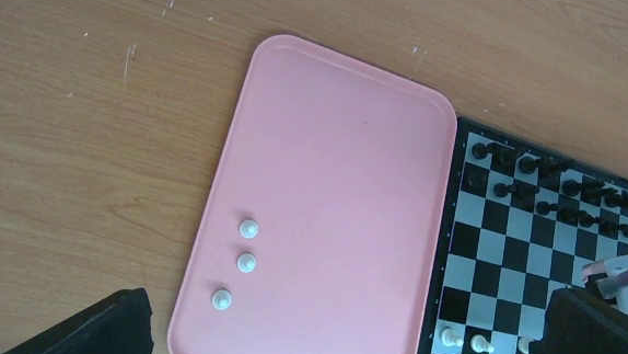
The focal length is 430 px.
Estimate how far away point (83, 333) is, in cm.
7.0
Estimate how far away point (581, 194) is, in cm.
48.6
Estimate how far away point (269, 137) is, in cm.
39.1
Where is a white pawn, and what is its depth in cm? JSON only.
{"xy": [479, 344], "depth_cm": 41.1}
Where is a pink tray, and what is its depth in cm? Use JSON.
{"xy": [336, 156], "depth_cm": 41.0}
